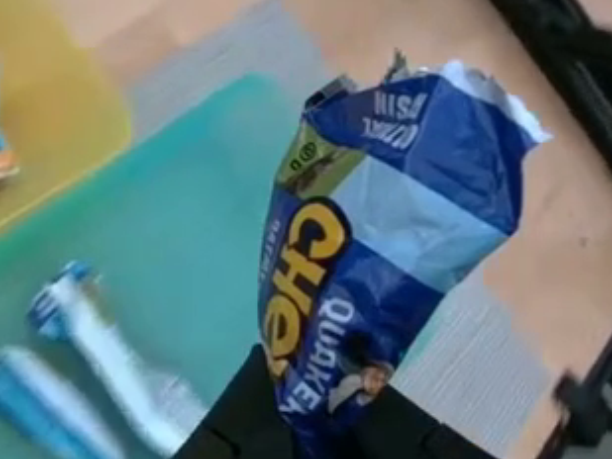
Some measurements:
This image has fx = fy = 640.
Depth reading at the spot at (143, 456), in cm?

33.5

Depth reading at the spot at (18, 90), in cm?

35.4

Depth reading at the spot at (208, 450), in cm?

6.7

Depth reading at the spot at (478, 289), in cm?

50.3

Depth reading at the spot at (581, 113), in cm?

61.0

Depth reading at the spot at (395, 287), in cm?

7.1

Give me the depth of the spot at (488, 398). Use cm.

48.3

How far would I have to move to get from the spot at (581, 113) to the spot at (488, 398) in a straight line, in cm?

28.4

